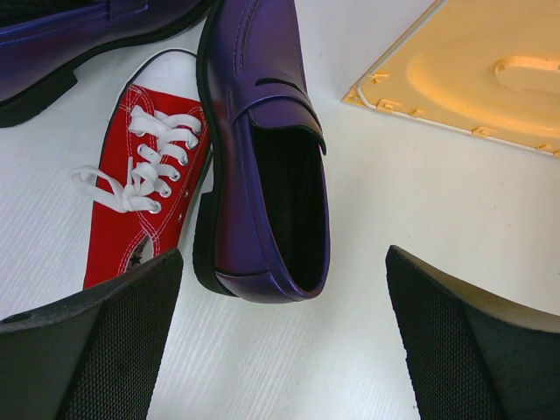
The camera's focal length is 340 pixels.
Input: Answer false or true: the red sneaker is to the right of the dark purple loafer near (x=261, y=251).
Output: false
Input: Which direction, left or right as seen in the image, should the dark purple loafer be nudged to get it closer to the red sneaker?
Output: left
